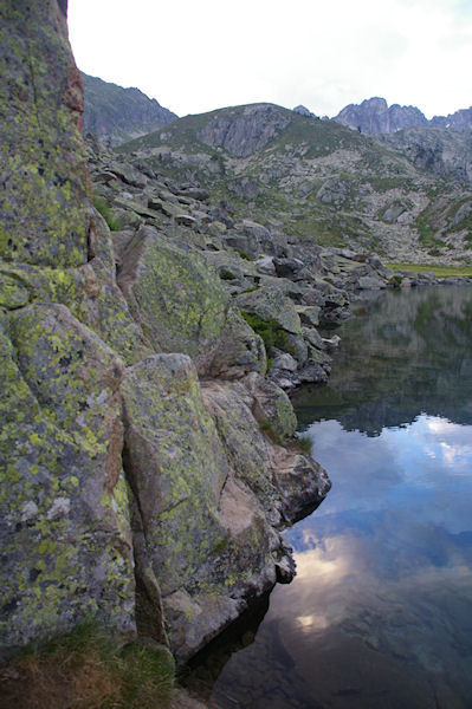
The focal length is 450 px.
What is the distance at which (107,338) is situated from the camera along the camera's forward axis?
10.3 m

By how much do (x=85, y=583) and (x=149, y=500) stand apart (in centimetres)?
192

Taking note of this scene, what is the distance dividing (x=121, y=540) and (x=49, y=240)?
17.9 ft

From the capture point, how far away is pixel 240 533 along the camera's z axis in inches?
397

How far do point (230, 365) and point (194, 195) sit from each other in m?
68.8

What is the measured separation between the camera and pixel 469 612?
10594mm

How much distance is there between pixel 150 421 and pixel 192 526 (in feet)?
7.38

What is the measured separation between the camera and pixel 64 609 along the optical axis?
6.45 meters

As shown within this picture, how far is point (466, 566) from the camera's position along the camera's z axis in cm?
1226

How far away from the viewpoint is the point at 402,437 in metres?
21.3

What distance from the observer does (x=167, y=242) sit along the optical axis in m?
15.5

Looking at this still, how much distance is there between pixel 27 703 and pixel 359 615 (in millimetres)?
7603

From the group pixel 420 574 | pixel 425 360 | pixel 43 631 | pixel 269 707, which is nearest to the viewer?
pixel 43 631

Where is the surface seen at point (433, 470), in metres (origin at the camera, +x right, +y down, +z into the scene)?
(7.91, 4.67, 18.11)

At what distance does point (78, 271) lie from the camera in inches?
352

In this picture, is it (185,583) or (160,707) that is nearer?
(160,707)

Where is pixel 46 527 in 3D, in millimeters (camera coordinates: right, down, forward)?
(-2677, 2451, 6395)

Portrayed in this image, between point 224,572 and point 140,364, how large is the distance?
481 centimetres

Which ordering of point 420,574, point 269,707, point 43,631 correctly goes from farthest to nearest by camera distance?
point 420,574 > point 269,707 > point 43,631

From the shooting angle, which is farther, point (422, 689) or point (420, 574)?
point (420, 574)

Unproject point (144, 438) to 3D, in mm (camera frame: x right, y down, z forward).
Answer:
(-1747, 1623, 8672)

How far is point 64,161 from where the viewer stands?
8.80m

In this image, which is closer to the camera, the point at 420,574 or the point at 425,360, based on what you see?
the point at 420,574
